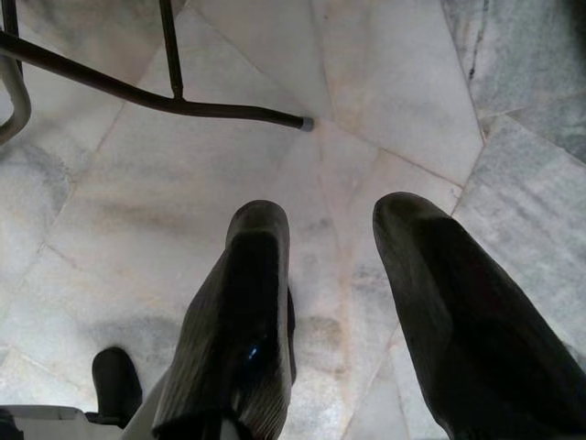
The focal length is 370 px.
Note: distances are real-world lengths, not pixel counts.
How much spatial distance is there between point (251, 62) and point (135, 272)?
0.431 m

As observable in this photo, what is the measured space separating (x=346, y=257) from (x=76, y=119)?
553 millimetres

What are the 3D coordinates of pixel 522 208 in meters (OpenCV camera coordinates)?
(0.398, -0.012, 0.646)

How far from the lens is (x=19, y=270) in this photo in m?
0.655

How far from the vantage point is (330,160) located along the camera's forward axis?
0.656 m

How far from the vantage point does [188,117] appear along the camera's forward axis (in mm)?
672

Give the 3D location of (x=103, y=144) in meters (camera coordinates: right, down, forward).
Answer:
(-0.349, -0.129, 0.673)

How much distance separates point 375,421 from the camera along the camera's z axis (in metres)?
0.617

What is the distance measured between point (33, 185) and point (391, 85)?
675mm

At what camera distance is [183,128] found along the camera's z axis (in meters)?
0.670

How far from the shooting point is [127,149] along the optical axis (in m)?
0.670

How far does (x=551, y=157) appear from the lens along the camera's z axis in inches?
25.46

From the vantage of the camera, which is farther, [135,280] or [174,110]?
[135,280]

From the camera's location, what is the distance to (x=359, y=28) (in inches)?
26.96

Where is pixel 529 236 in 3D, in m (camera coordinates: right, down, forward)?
(0.408, 0.036, 0.641)

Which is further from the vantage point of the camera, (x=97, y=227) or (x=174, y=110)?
(x=97, y=227)

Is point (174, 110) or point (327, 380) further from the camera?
point (327, 380)

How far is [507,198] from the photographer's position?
646 mm

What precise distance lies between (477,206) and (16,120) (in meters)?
0.773

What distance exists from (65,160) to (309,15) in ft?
1.724

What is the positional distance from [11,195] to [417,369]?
2.642 feet
